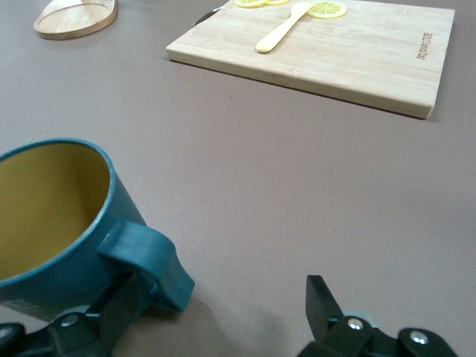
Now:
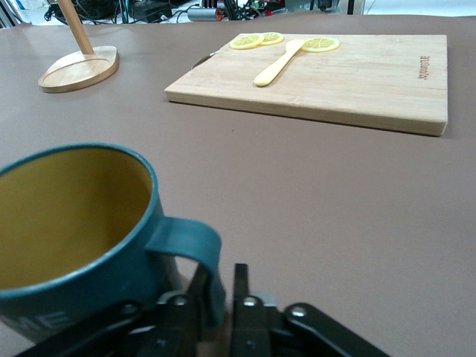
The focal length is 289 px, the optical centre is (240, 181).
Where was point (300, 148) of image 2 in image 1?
[293, 120]
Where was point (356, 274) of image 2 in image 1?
[328, 240]
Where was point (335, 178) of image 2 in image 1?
[322, 153]
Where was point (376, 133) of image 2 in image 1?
[367, 111]
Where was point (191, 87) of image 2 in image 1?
[193, 47]
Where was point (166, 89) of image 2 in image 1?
[167, 47]
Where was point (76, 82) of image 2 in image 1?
[73, 30]
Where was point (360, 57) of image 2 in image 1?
[364, 28]
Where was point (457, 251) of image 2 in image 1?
[417, 226]
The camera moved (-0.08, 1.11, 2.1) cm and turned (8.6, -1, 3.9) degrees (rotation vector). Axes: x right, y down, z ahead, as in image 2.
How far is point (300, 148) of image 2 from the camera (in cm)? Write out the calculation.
Match in image 1: (293, 120)
Lens distortion: small
With the camera's turn undone = (293, 120) rotated by (-8.6, 1, -3.9) degrees = (294, 161)
Disparity in y = 161 − 148 = 13 px
Pixels from centre = 161 − 181 = -20 px
Depth = (focal length × move down − pixels from centre × move ahead) / disparity = (289 × 1.11 − (-20) × 2.1) / 13 = (320.79 − (-42)) / 13 = 362.79 / 13 = 27.9 cm
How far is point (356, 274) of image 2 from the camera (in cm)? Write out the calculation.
Match in image 1: (328, 240)
Lens distortion: small
With the camera's turn undone = (328, 240) rotated by (-8.6, 1, -3.9) degrees = (343, 281)
Disparity in x = 343 − 356 = -13 px
Pixels from centre = 343 − 240 = 103 px
Depth = (focal length × move right − pixels from centre × move ahead) / disparity = (289 × (-0.08) − 103 × 2.1) / (-13) = (-23.12 − 216.3) / (-13) = -239.42 / (-13) = 18.4 cm
